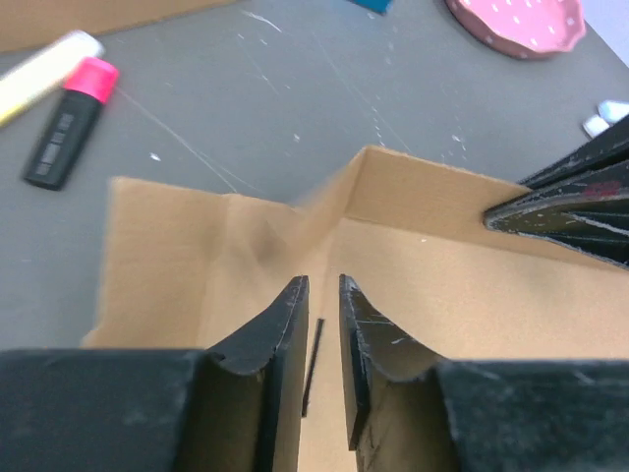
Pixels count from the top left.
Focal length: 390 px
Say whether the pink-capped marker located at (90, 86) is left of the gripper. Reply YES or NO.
YES.
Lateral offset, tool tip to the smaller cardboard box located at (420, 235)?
Right by 2.2 in.
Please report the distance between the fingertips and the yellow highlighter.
10.6 in.
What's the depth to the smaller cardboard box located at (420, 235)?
8.5 in.
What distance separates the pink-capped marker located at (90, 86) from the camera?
10.8 in.
